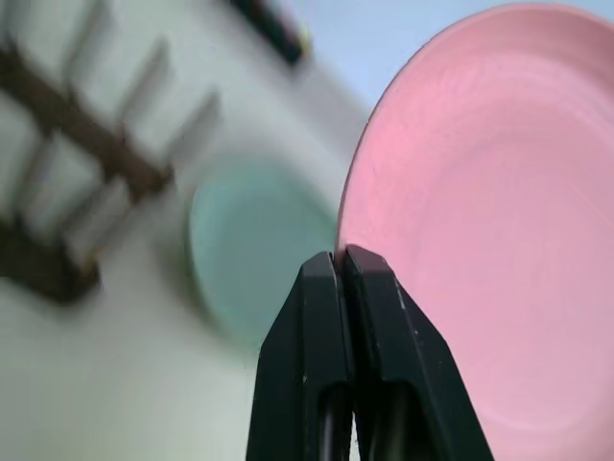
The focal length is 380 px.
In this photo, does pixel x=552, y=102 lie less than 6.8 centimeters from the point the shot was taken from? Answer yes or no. No
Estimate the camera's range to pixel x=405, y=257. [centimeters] 12.4
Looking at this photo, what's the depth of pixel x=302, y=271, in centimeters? 8.1
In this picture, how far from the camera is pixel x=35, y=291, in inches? 7.9
